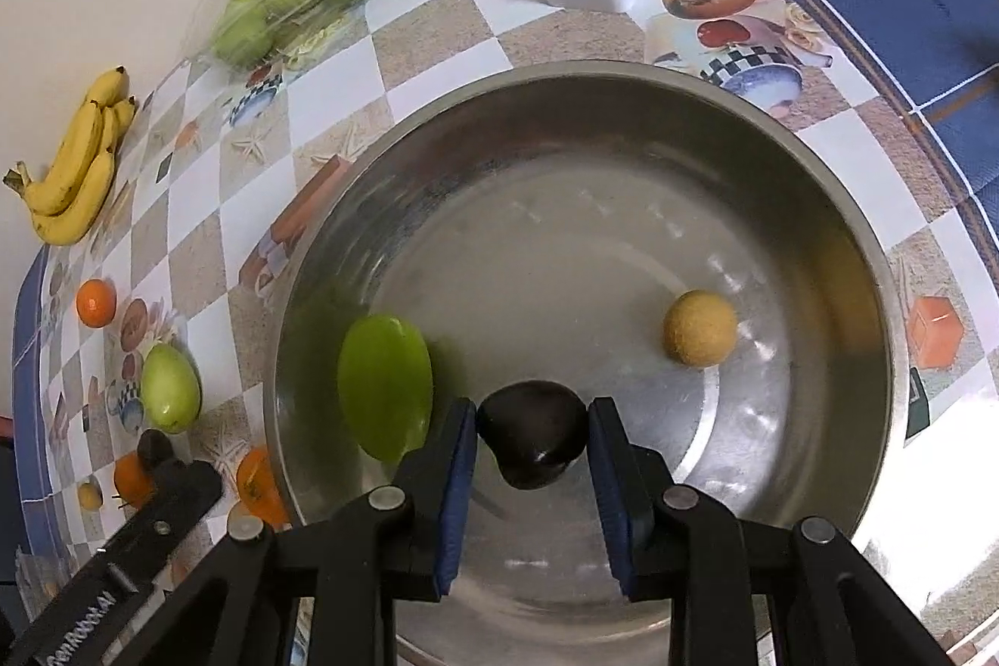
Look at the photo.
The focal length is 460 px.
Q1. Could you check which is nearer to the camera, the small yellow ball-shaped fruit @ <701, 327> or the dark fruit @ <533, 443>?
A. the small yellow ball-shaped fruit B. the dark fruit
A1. B.

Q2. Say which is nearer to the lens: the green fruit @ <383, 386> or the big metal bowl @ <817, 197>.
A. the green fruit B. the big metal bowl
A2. B.

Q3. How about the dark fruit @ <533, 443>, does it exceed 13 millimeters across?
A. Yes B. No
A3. A.

